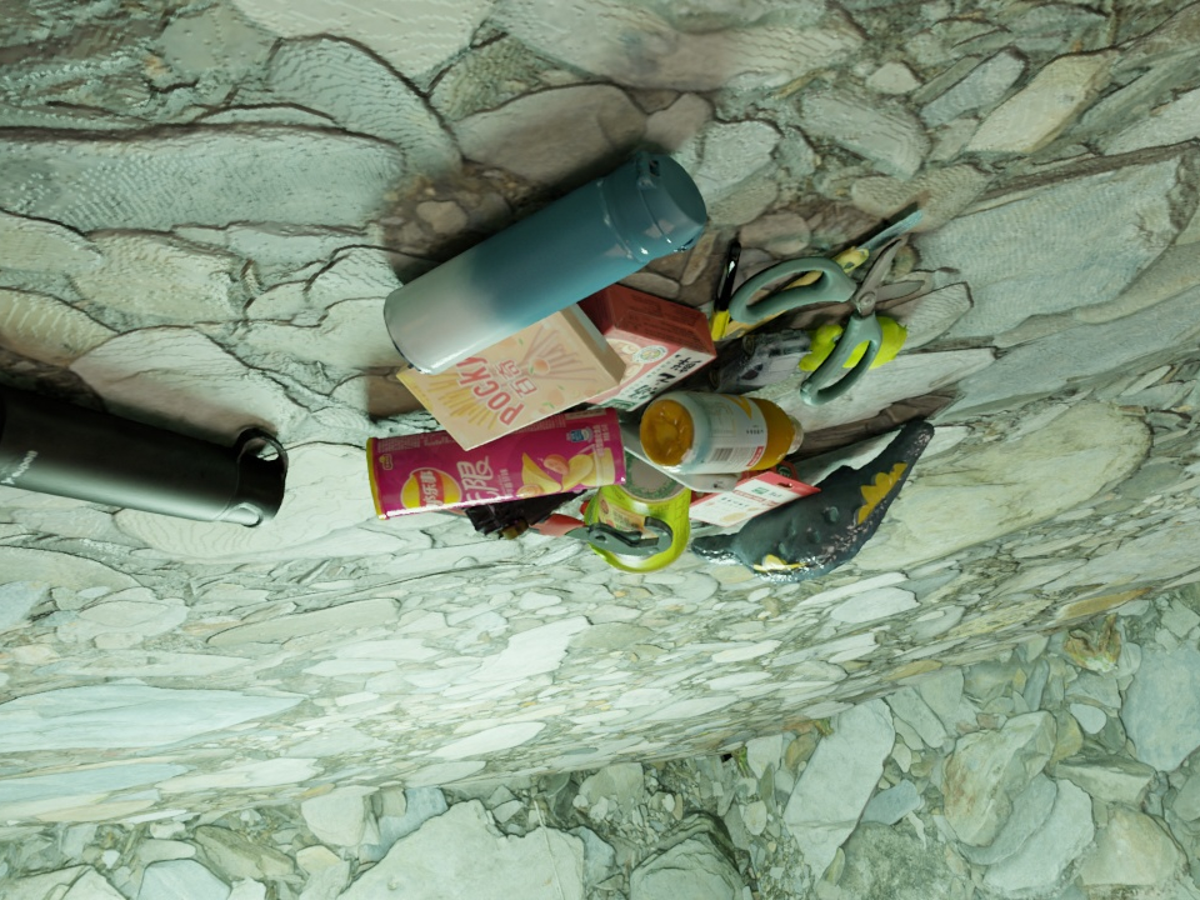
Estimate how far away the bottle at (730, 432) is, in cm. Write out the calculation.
Edge pixels: (638, 427), (802, 439)
Real size across the line of sight ~ 14.1 cm
Size in the image = sqrt((802 - 638)**2 + (439 - 427)**2) = 164 px
Focal length ~ 1150 px
Distance = focal length * real size / size in the image = 1150 * 14.1 / 164 = 98.9 cm
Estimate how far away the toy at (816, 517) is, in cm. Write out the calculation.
Edge pixels: (697, 555), (933, 426)
Real size across the line of sight ~ 30.5 cm
Size in the image = sqrt((933 - 697)**2 + (555 - 426)**2) = 269 px
Distance = focal length * real size / size in the image = 1150 * 30.5 / 269 = 130.4 cm
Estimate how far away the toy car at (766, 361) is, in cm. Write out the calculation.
Edge pixels: (708, 376), (812, 342)
Real size across the line of sight ~ 9.3 cm
Size in the image = sqrt((812 - 708)**2 + (376 - 342)**2) = 109 px
Distance = focal length * real size / size in the image = 1150 * 9.3 / 109 = 98.1 cm
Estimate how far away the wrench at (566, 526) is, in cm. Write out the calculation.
Edge pixels: (496, 532), (673, 538)
Real size across the line of sight ~ 16.8 cm
Size in the image = sqrt((673 - 496)**2 + (538 - 532)**2) = 177 px
Distance = focal length * real size / size in the image = 1150 * 16.8 / 177 = 109.2 cm
